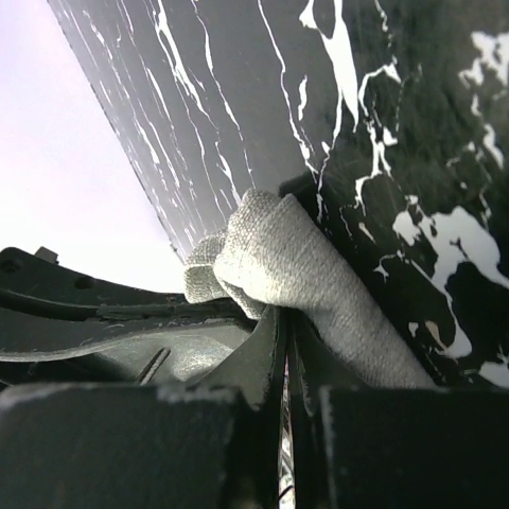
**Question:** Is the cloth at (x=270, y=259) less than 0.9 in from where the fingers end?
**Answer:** No

